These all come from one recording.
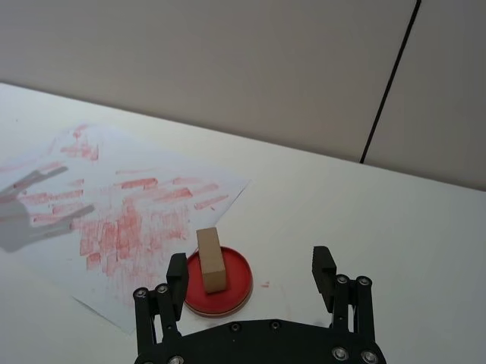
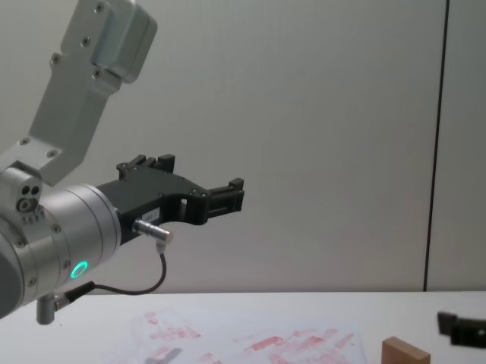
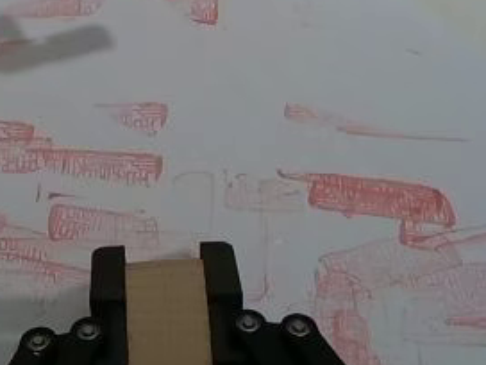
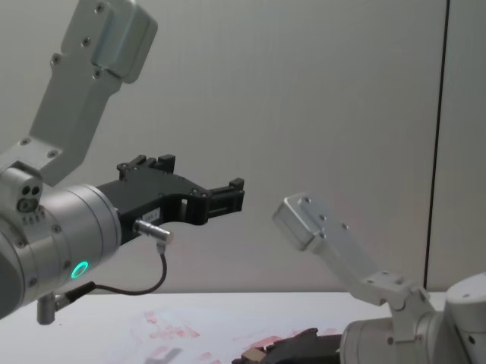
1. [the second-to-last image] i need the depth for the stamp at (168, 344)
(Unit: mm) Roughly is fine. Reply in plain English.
I'd say 150 mm.
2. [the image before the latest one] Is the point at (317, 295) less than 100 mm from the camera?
No
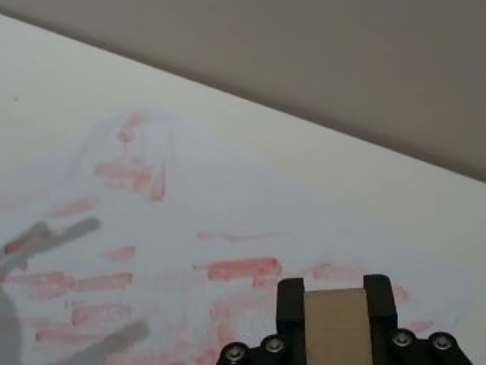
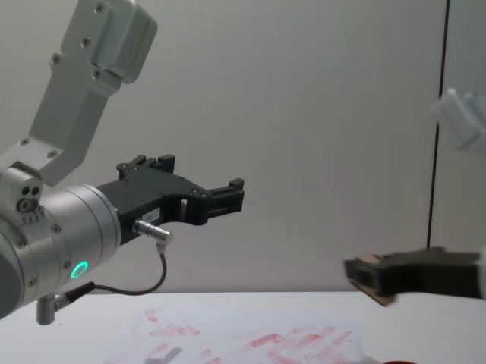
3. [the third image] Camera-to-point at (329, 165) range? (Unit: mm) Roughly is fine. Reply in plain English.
Its depth is about 221 mm.
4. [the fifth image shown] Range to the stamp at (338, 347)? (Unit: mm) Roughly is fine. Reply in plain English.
Approximately 147 mm.
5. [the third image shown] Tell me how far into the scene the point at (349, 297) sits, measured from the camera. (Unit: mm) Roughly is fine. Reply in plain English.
Maybe 201 mm.
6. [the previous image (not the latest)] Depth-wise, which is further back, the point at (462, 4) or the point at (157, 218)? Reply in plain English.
It's the point at (157, 218).
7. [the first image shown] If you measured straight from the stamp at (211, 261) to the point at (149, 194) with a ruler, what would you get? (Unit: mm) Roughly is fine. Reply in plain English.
About 145 mm.
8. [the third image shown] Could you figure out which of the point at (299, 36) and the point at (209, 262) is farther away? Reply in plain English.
The point at (299, 36) is deeper.
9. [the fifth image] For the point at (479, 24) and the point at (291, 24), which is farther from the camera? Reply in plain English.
The point at (291, 24) is farther.
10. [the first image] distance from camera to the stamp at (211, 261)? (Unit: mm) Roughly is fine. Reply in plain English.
Estimated at 243 mm.
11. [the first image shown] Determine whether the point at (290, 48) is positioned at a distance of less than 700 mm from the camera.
Yes
